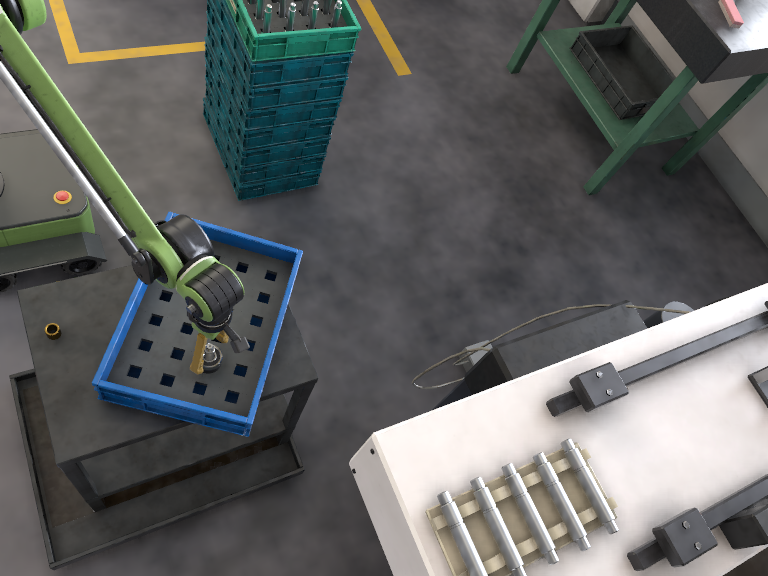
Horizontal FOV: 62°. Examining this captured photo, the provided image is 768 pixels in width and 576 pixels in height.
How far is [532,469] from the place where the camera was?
85.8 centimetres

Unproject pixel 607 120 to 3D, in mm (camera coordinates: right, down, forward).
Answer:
(923, -692, 2626)

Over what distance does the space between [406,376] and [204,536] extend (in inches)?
30.84

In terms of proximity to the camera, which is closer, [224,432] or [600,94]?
[224,432]

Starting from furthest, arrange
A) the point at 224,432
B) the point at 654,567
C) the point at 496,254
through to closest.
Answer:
the point at 496,254, the point at 224,432, the point at 654,567

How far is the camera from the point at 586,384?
900 mm

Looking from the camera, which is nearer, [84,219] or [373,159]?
[84,219]

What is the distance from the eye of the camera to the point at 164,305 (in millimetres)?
1360

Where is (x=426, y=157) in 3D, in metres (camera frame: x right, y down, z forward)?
(0.175, -0.536, 2.612)

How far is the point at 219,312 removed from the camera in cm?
104.3

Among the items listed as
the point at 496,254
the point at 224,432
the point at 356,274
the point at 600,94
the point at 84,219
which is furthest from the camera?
the point at 600,94

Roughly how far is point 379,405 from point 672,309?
37.74 inches

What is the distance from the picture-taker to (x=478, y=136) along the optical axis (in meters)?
2.748

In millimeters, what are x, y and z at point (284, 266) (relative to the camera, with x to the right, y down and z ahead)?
(-232, -50, 1480)

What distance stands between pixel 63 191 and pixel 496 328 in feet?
4.847

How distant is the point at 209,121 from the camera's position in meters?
2.379

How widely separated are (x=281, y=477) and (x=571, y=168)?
6.033 ft

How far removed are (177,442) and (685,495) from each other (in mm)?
1218

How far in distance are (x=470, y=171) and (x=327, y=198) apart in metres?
0.641

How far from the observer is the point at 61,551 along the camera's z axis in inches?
63.22

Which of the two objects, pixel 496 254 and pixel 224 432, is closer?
pixel 224 432

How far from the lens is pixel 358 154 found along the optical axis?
2.527 m

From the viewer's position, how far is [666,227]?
277.7cm
